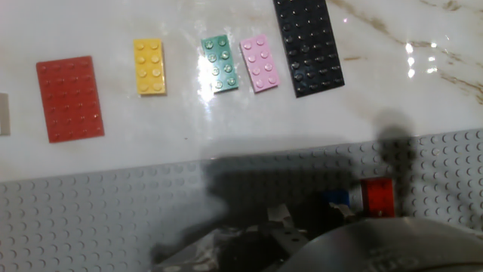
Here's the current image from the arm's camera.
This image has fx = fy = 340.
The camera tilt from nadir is 5°.
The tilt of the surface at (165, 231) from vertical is 90°.
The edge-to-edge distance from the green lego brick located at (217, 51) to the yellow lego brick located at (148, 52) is 2.3 cm.
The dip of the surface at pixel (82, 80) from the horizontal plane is 1°.
